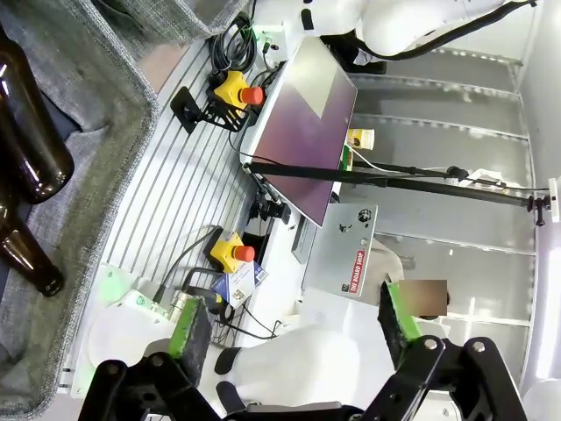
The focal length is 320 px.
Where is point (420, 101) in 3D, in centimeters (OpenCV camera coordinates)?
(143.9, -117.6, 292.0)

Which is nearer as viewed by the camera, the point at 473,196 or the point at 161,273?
the point at 473,196

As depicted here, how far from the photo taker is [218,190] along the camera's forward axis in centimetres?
74.2

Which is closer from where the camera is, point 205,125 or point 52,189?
point 52,189

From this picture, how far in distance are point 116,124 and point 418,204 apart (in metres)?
2.84

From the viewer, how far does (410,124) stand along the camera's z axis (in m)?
2.90

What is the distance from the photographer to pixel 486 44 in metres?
2.62

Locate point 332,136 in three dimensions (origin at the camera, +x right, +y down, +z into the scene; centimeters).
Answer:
(17.3, -26.3, 102.9)

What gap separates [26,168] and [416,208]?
2.92 m

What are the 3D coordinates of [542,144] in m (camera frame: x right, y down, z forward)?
(2.519, -0.684, 2.260)

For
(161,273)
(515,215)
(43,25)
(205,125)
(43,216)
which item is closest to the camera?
(43,25)

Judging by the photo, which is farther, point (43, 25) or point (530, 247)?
point (530, 247)

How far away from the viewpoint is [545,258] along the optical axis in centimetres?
209.8

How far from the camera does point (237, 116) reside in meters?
0.57

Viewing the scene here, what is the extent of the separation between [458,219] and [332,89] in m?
2.15

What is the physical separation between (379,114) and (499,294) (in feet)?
6.86

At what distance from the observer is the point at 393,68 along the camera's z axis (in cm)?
310.4

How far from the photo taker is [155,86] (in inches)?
13.13

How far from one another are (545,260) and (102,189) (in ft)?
10.31

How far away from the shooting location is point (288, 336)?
0.37 m

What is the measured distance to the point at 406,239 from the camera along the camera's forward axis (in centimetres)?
268.7

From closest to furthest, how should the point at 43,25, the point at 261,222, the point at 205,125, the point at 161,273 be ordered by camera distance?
1. the point at 43,25
2. the point at 161,273
3. the point at 205,125
4. the point at 261,222

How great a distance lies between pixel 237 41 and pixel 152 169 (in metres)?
0.37
